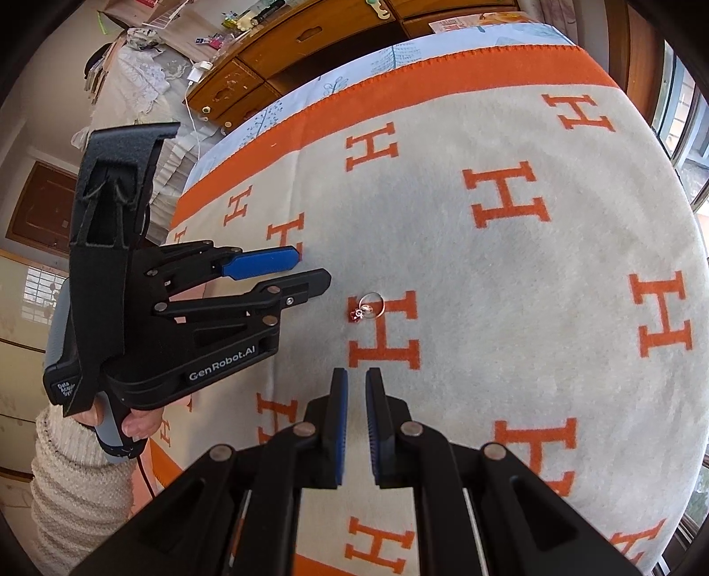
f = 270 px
Question: How far is point (368, 331) from me, looking through this camera?
a: 9.0 cm
b: 16.3 cm
c: 5.0 cm
Answer: b

Question: Check which of point (420, 366) and point (330, 228) is farther from the camera.
a: point (330, 228)
b: point (420, 366)
Answer: a

Question: Which of point (385, 120) and point (348, 317) is at the greater distance from the camera?
a: point (385, 120)
b: point (348, 317)
Answer: a

Question: what depth is point (191, 358) at
a: 12.8 cm
b: 9.0 cm
Answer: b

Question: Depth reading at point (171, 237)?
a: 27.6 cm
b: 40.3 cm
c: 58.7 cm
Answer: b

Question: Can you estimate how far point (385, 120) is from point (348, 317)?
a: 37.0 cm
b: 80.7 cm
c: 16.9 cm
Answer: c

Question: Can you measure point (420, 366) to point (171, 237)?
a: 46.8 cm
b: 32.2 cm
c: 15.3 cm
d: 22.2 cm
Answer: a

